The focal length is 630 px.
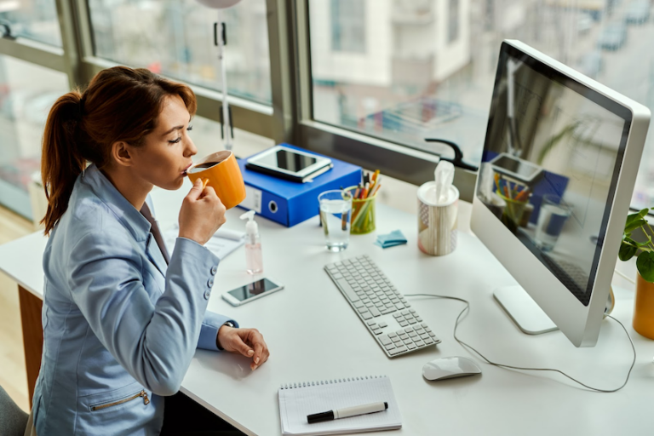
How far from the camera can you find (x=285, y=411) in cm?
109

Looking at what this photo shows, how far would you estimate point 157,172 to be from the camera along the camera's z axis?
1185 millimetres

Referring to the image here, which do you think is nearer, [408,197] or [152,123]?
[152,123]

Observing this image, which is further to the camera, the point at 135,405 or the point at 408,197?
the point at 408,197

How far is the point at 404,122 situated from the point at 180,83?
0.98 metres

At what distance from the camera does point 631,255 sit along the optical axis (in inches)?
48.0

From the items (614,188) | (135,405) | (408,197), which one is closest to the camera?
(614,188)

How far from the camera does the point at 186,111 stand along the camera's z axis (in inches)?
47.1

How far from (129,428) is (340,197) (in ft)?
2.68

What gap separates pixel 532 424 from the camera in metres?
1.06

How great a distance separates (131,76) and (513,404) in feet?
2.95

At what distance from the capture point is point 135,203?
48.5 inches

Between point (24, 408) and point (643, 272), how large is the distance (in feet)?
6.46

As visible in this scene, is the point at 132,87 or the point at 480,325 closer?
the point at 132,87

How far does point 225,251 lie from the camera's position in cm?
163

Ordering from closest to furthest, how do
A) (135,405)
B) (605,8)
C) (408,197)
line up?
(135,405) < (605,8) < (408,197)

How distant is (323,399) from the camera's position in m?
1.12

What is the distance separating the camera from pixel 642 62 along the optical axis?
4.82 ft

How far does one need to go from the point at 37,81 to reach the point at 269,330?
8.23 ft

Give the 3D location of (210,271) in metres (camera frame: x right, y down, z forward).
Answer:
(-0.21, 0.10, 1.15)

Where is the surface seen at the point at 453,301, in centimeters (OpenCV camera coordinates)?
(28, 19, 141)

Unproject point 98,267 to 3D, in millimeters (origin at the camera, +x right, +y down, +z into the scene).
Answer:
(-388, 85, 1066)

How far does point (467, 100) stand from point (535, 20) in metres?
0.31
